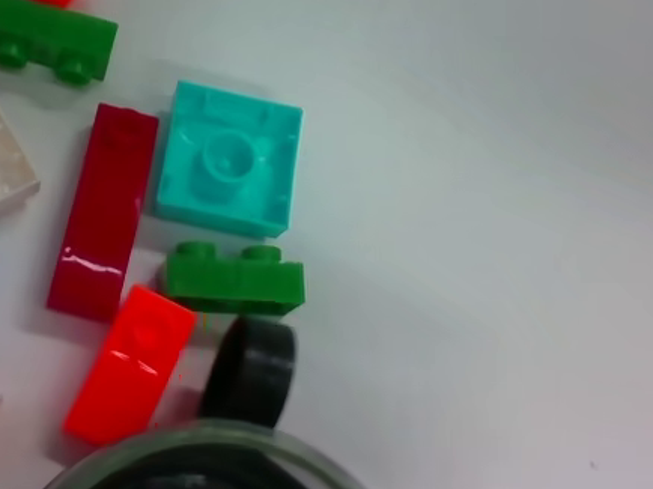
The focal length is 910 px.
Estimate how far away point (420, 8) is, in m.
0.256
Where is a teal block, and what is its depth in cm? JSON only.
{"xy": [230, 158], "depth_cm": 21.8}
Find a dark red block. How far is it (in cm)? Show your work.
Position in the image: (103, 209)
Edges: (79, 316), (132, 109)
Size in the image = √((132 − 79)² + (316 − 109)²) = 214 px
True size ≈ 4.9 cm
Depth = focal length × true size ÷ size in the image = 910 × 4.9 ÷ 214 = 20.8 cm
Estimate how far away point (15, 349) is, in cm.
20.2
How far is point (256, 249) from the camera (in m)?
0.211
